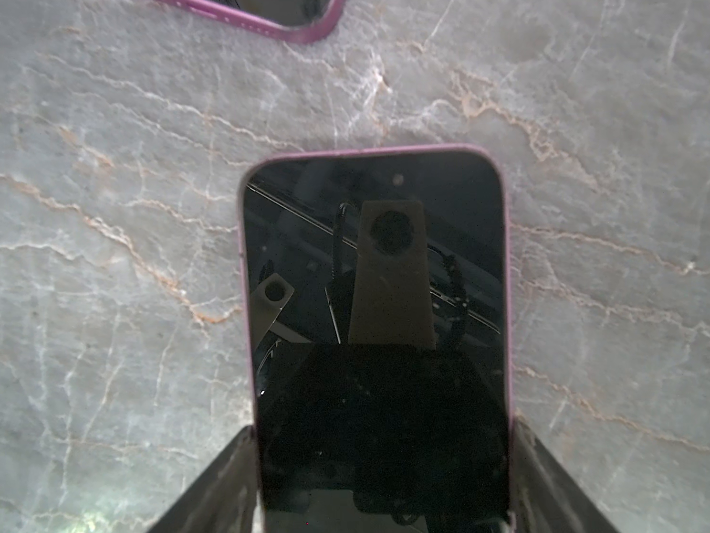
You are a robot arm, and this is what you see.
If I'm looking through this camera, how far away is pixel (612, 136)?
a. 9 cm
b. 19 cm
a.
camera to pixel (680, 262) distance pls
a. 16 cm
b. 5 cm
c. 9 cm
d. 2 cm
c.
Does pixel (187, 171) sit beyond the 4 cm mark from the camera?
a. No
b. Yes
b.
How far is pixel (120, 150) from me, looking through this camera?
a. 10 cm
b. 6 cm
a.
